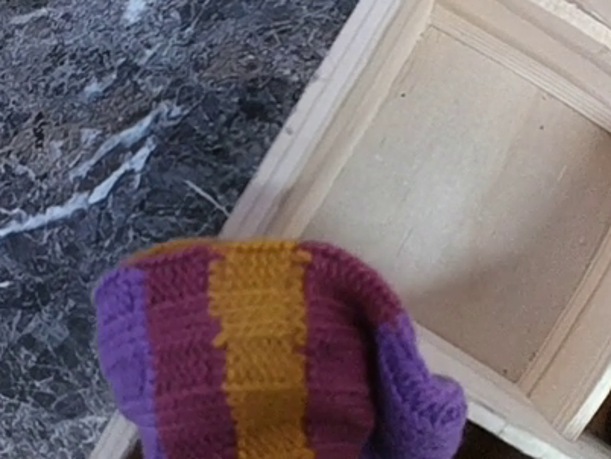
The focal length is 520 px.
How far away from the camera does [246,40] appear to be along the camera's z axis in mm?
140

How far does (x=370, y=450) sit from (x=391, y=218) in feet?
0.212

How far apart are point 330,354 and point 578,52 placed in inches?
3.18

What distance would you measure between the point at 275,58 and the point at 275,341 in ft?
0.303

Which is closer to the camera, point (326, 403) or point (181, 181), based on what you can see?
point (326, 403)

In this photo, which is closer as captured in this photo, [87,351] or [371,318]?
[371,318]

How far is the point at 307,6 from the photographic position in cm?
13.8

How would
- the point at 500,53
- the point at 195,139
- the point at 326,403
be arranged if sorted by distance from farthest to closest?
the point at 195,139, the point at 500,53, the point at 326,403

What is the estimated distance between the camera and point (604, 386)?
3.74 inches

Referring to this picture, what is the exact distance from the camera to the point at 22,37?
0.151 metres

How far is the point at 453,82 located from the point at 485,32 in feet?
0.058

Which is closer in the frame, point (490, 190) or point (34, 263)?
point (490, 190)

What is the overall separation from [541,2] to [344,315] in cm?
7.2

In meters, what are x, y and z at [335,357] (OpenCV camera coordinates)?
(0.004, 0.019, 0.075)

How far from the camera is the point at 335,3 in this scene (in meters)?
0.137

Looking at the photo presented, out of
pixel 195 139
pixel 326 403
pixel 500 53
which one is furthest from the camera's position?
pixel 195 139

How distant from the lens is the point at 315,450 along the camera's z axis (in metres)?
0.073

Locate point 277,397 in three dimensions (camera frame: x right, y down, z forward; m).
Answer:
(-0.004, 0.024, 0.071)

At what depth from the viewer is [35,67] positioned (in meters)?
0.150

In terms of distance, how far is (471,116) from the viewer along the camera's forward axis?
0.425ft

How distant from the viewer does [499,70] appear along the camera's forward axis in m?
0.127

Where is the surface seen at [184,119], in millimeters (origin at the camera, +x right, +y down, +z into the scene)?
(-34, -31, 143)

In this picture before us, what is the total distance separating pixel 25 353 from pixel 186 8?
0.404ft
